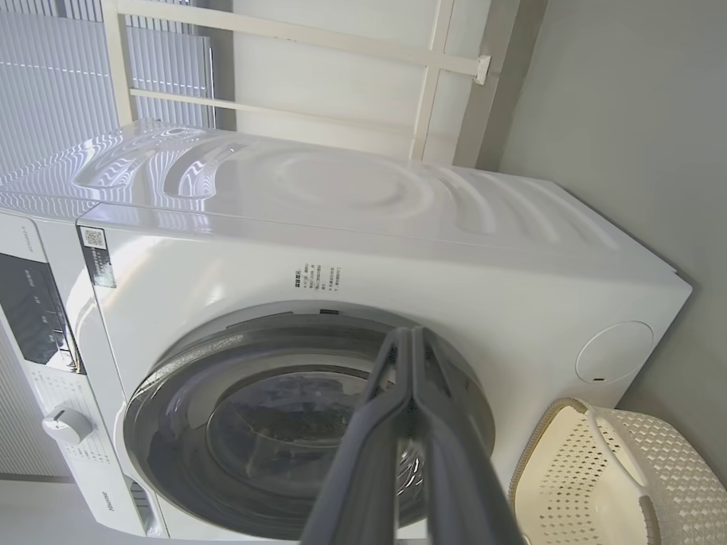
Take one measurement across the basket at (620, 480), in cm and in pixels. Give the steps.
Physical size ≈ 26.8 cm
Edges: (512, 480), (718, 480)
Size in the image = 718 - 512 = 206 px
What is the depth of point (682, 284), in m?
0.443
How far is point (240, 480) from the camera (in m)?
0.548
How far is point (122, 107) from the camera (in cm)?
91.9
